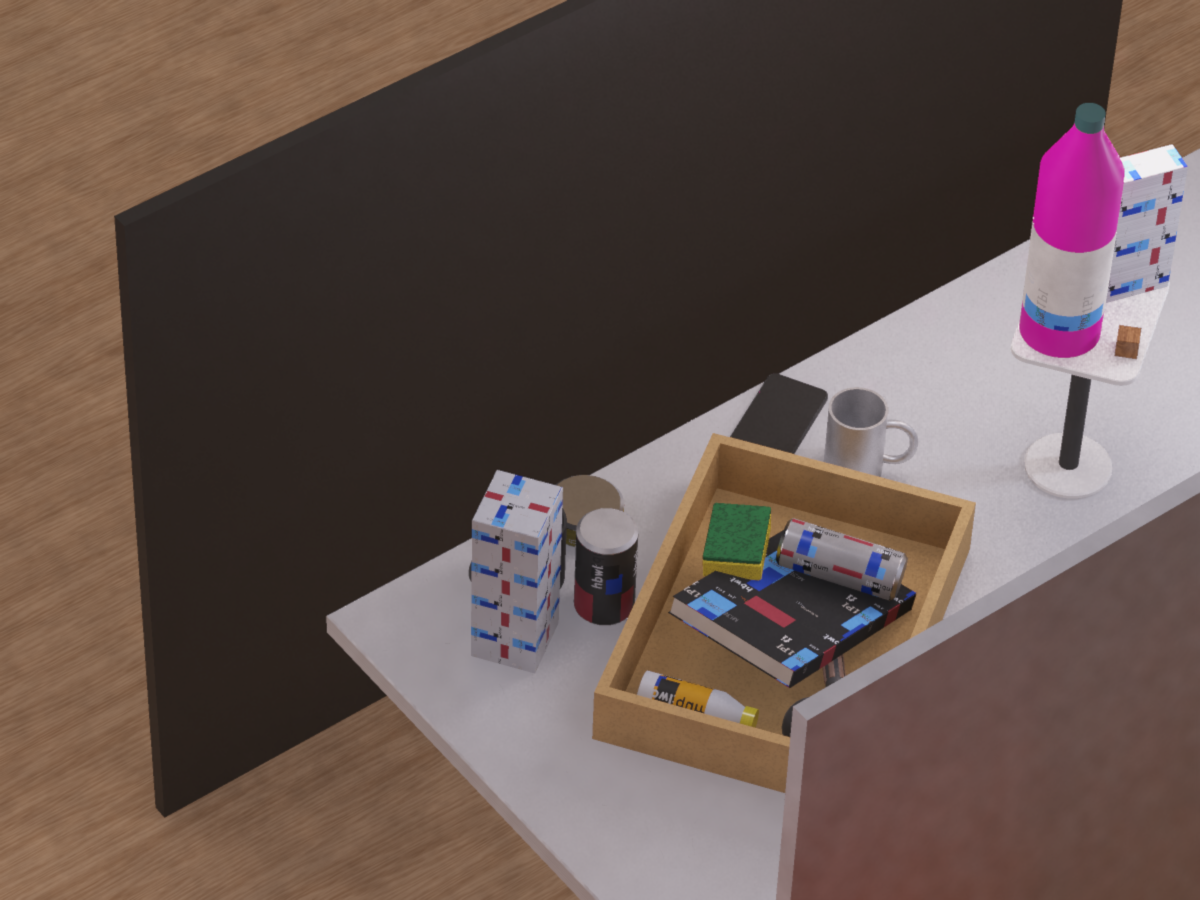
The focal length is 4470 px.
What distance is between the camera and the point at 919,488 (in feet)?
15.93

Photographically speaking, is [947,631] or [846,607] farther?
[846,607]

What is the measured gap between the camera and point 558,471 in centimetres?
557.0

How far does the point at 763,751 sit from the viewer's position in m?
4.62

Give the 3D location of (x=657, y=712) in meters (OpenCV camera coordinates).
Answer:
(0.060, 0.272, 4.630)

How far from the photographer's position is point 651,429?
18.518 feet

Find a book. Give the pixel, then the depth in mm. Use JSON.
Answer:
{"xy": [785, 617], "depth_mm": 4723}

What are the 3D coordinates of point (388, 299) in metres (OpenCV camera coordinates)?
(-0.243, -0.173, 5.137)

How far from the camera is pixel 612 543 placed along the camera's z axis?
4.72 m

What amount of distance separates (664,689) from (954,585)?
0.37m

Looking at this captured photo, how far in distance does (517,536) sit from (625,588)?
202 mm

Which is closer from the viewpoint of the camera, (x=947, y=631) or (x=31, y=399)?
(x=947, y=631)

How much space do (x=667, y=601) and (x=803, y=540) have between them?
0.17m

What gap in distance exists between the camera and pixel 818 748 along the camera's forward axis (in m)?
4.02

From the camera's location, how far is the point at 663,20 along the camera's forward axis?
5145mm

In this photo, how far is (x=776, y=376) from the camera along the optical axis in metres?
5.06

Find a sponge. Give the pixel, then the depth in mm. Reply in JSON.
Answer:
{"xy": [737, 540], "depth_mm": 4781}

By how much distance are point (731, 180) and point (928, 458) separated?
0.58 meters

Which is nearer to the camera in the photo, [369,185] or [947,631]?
[947,631]
